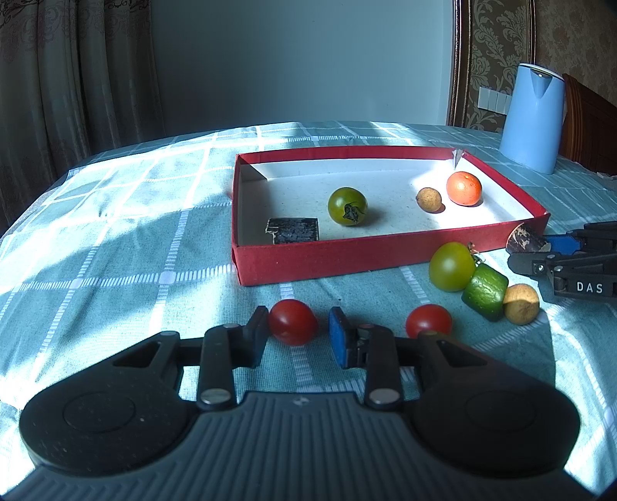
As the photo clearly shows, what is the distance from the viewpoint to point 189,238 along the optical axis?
9.46 inches

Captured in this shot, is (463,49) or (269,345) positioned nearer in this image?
(269,345)

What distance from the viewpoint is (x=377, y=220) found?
260mm

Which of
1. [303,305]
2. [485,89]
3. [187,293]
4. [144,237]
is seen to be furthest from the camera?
[485,89]

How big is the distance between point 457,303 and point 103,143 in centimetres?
103.4

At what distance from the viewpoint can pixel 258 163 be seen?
327 mm

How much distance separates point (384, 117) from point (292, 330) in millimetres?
1125

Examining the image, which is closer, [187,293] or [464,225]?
[187,293]

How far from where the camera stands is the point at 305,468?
0.130 feet

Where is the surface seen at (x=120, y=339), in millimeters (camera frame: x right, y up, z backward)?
(-115, -61, -150)

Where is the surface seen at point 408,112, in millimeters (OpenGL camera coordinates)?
(434, 536, -1027)

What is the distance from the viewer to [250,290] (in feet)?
0.625

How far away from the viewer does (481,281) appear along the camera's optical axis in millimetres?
158

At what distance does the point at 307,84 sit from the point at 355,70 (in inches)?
7.78

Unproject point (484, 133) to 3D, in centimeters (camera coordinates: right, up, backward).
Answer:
(53.7, 32.5, -67.2)

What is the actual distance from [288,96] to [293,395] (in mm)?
1171

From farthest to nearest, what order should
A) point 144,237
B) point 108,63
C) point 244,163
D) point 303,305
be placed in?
point 108,63
point 244,163
point 144,237
point 303,305

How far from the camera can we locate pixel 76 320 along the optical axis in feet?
0.514

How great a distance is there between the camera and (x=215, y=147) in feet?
1.428

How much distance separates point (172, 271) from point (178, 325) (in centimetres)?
5.6

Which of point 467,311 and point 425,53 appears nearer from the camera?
point 467,311

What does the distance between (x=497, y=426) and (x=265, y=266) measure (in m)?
0.158

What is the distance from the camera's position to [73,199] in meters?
0.322
